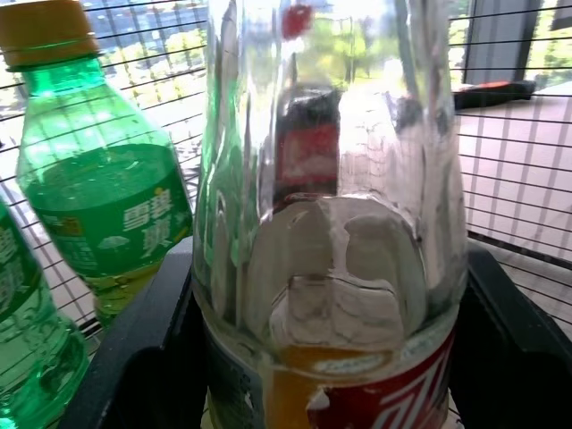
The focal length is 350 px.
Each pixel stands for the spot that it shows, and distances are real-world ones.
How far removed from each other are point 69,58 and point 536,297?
0.261 metres

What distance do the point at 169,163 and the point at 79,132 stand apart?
0.112 feet

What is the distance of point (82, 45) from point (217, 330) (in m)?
0.116

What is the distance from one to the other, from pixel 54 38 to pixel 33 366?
117mm

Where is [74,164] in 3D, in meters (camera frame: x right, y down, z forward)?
(-0.075, -0.018, 0.124)

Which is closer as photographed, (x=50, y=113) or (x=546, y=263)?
(x=50, y=113)

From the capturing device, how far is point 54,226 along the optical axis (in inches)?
5.09

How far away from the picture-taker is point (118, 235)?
133 mm

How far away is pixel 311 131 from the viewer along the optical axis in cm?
6.5

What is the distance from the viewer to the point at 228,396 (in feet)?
0.206

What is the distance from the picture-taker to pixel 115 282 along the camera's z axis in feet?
0.470

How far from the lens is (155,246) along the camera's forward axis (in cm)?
14.3

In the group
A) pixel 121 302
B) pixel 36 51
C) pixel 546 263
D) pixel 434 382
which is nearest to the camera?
pixel 434 382

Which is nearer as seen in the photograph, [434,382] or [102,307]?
[434,382]

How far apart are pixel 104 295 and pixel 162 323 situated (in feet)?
0.345

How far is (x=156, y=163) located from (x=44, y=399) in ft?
0.335

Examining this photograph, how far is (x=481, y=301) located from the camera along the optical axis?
63 mm

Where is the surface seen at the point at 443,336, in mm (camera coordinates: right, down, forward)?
(27, 21, 61)

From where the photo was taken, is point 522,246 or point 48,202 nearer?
point 48,202

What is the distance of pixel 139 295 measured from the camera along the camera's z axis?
0.218 feet

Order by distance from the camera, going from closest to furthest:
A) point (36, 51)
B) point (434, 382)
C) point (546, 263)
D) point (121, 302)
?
point (434, 382), point (36, 51), point (121, 302), point (546, 263)

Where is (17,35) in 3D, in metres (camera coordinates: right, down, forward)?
(-0.085, -0.056, 0.111)

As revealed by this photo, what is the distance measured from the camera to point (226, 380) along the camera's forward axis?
0.062 metres
